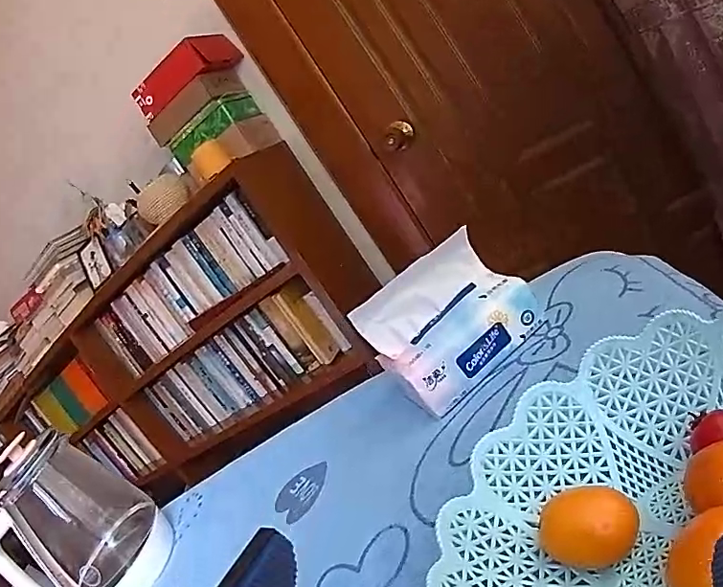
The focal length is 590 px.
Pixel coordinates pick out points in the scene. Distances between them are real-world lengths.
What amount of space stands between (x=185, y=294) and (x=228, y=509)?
103.5 centimetres

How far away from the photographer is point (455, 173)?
1.36 meters

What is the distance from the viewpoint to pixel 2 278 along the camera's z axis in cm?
196.7

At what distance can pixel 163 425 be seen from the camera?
5.784 feet

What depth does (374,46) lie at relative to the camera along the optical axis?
1305 millimetres

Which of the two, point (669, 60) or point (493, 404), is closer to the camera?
point (493, 404)

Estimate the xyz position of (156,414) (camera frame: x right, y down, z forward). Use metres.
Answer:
(-0.658, 0.352, 1.755)

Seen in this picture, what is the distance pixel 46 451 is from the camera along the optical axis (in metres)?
0.54

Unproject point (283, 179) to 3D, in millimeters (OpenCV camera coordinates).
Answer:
(-190, -271, 1382)

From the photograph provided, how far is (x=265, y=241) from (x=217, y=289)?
0.20 m

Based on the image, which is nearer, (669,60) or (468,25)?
(669,60)

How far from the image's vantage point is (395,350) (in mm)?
483

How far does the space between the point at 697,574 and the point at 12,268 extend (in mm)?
2276

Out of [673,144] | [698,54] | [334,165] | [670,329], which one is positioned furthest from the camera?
[334,165]

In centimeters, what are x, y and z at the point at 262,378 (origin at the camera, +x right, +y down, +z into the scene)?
(-26.8, 22.0, 155.9)

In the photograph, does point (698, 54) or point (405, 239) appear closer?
point (698, 54)

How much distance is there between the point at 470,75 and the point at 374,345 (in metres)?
0.97

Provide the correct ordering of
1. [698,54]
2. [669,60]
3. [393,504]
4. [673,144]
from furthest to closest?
[673,144] > [669,60] > [698,54] > [393,504]

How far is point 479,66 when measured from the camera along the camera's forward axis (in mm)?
1250

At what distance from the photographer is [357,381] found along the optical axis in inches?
57.08

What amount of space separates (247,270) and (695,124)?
3.408 ft

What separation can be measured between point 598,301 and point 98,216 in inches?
56.84

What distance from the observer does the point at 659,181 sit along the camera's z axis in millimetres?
1198
